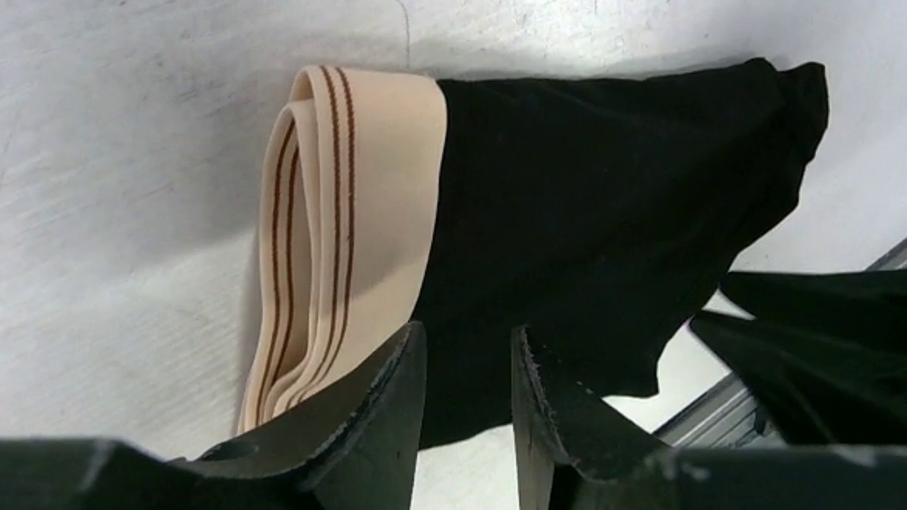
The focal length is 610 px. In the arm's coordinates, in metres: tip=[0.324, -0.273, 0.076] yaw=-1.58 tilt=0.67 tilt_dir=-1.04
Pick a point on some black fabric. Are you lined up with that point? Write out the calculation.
Black fabric: pixel (603, 203)
Spot straight below the gripper: (398, 263)
Offset right in the image ≈ 0.089 m
Offset up in the image ≈ -0.009 m (measured parallel to the ground, though from here the point appears above the landing spot)
Image right, in the arm's axes = (cos(yaw), sin(yaw)) = (cos(-1.58), sin(-1.58)) = (-0.009, -1.000)
Image up, in the arm's axes = (-sin(yaw), cos(yaw)) = (1.000, -0.009)
Move = offset right · image right + offset up · image up = 0.089 · (-0.009, -1.000) + (-0.009) · (1.000, -0.009) = (-0.010, -0.089) m
Goal = tip + move = (0.324, -0.273) + (-0.010, -0.089) = (0.314, -0.362) m
Length of the move = √((-0.010)² + (-0.089)²) = 0.090 m
Lined up (within 0.02 m)? 0.090 ≥ 0.02, so no
